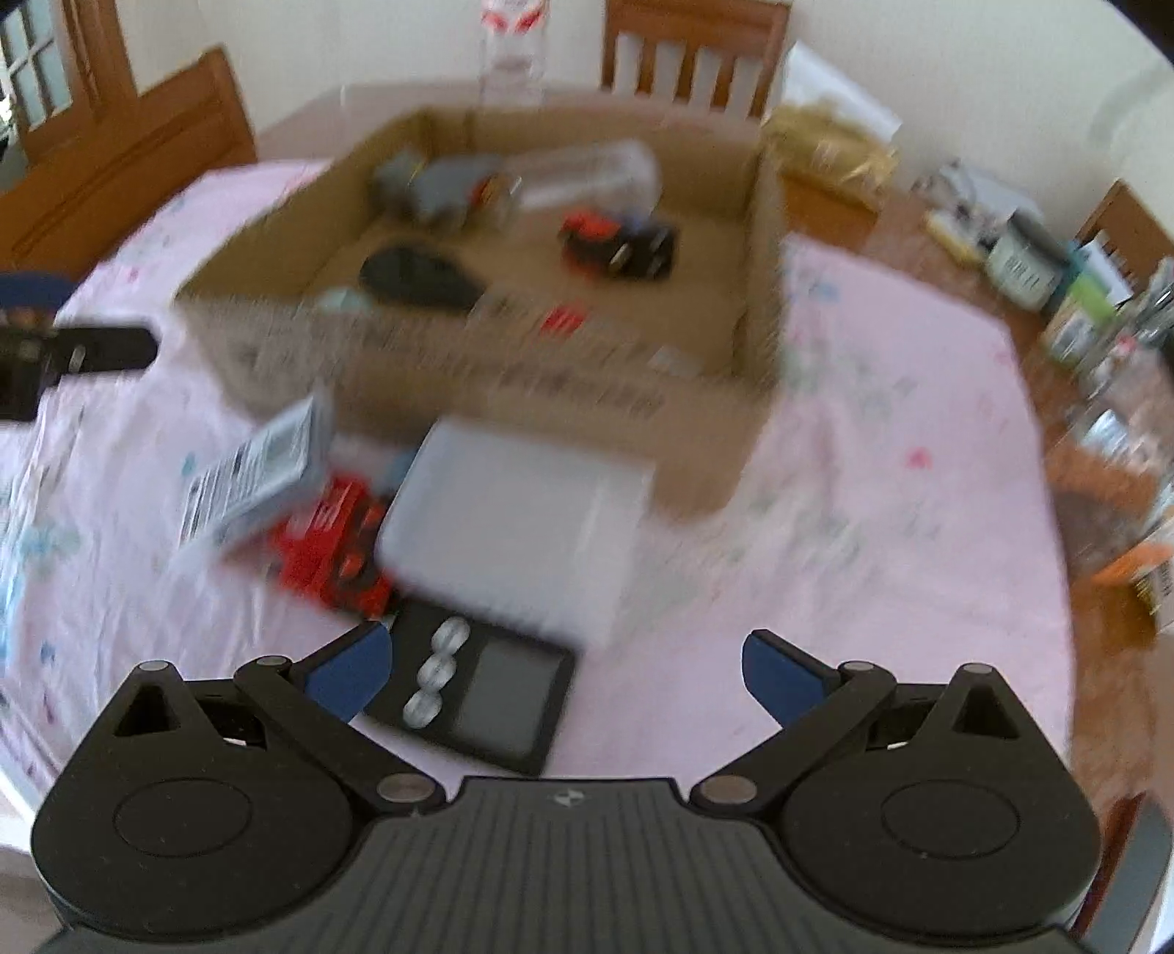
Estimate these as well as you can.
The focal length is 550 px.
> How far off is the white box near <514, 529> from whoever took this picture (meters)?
0.176
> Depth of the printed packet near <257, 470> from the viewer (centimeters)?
19.3
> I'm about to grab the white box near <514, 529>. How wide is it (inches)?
3.3
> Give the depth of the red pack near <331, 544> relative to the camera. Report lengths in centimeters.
18.2
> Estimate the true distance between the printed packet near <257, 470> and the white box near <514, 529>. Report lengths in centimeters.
11.0
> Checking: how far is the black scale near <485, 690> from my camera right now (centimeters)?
17.9
